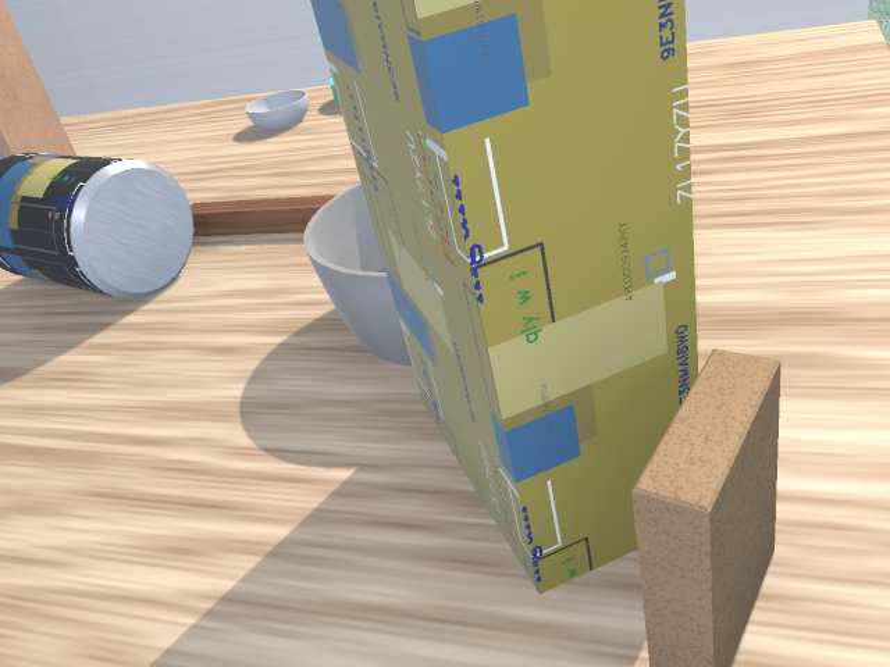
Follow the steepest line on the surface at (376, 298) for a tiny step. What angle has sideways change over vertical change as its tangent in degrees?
7
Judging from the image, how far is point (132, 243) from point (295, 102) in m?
0.30
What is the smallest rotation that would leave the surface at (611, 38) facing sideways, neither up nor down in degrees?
0
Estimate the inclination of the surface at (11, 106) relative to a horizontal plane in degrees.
90
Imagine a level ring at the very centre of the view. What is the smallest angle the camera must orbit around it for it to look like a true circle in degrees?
57
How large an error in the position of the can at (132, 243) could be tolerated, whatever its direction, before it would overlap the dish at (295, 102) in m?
0.18
